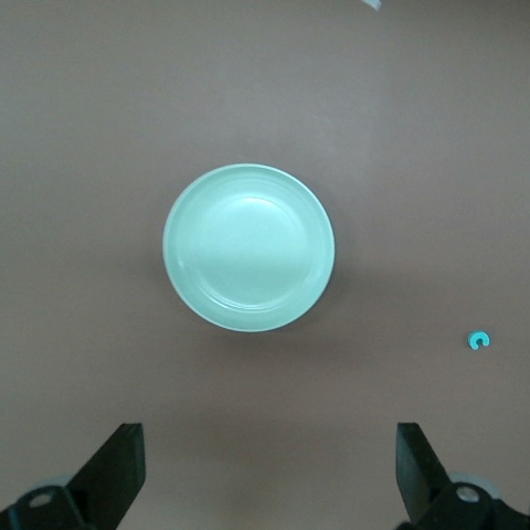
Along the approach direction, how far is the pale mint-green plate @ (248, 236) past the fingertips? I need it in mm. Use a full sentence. Ignoring sideways offset, the pale mint-green plate @ (248, 236) is ahead of the fingertips along the tool axis by 359 millimetres.
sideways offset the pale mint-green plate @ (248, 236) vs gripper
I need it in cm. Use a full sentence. To line the gripper up with the pale mint-green plate @ (248, 236), it needs to move 4.9 centimetres left.
